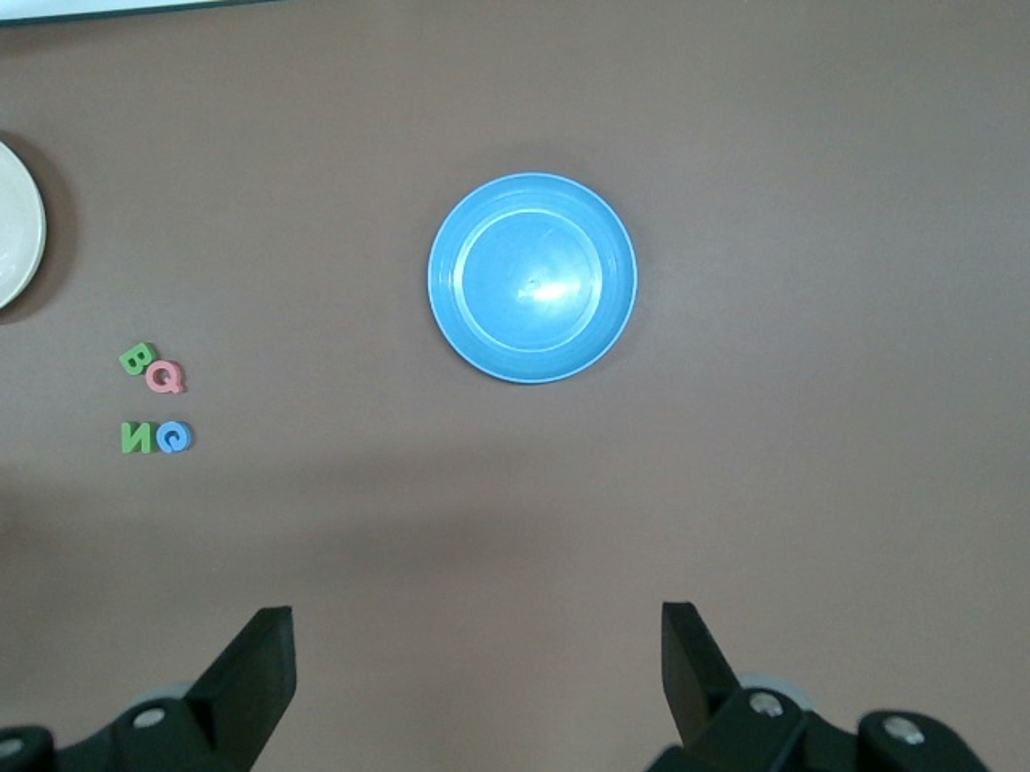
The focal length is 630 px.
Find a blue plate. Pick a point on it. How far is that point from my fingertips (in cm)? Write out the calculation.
Where the fingertips would meet: pixel (477, 615), depth ~ 16.4 cm
Blue plate: pixel (531, 258), depth ~ 60.2 cm
Ahead = object depth - fingertip depth = 60.2 - 16.4 = 43.8 cm
Right of the fingertips ~ 2.3 cm
Down from the fingertips ~ -18.6 cm
Total distance = sqrt(ahead**2 + right**2 + down**2) = sqrt(43.8**2 + 2.3**2 + (-18.6)**2) = 47.6 cm
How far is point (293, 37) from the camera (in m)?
0.608
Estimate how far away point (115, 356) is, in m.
0.630
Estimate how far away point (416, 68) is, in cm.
60.5
